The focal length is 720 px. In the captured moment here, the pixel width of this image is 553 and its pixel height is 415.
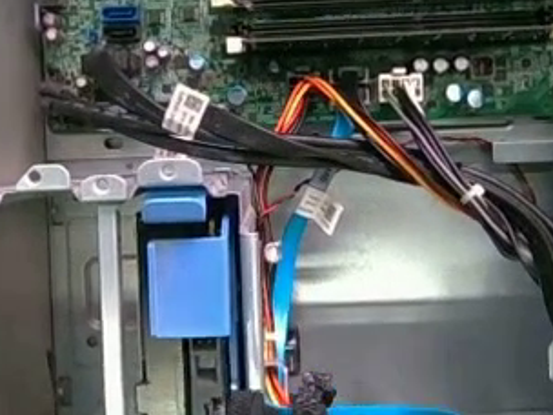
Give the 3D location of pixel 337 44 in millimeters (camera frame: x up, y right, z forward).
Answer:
(70, 26, 308)

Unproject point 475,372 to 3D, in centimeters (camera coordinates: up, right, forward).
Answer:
(-7.8, 9.4, 35.7)

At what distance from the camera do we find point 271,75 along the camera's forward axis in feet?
1.064

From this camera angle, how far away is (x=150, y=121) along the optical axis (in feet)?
0.883

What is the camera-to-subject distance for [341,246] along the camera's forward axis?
0.352 m

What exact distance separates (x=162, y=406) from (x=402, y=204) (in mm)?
184

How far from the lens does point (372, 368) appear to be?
35.7 centimetres

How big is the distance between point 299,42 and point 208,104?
68mm

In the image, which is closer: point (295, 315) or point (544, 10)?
point (544, 10)

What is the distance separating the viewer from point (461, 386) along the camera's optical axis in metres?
0.358

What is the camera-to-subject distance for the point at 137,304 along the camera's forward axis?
20.0cm

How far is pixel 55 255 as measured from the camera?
34.5cm

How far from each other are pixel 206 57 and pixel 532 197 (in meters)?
0.166

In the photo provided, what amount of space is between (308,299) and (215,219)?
157 millimetres

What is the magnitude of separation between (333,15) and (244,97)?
0.179ft

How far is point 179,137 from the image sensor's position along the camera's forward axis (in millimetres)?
267

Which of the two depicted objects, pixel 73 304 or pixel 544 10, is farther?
pixel 73 304

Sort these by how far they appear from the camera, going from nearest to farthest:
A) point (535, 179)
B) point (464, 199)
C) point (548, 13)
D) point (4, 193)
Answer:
1. point (4, 193)
2. point (464, 199)
3. point (548, 13)
4. point (535, 179)

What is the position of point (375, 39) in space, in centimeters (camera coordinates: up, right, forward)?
(7.1, 4.1, 30.0)

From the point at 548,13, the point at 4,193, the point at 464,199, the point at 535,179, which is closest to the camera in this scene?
the point at 4,193

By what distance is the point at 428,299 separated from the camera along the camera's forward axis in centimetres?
35.5

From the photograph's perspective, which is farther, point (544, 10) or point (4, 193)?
point (544, 10)

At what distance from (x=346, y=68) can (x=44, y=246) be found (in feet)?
0.537
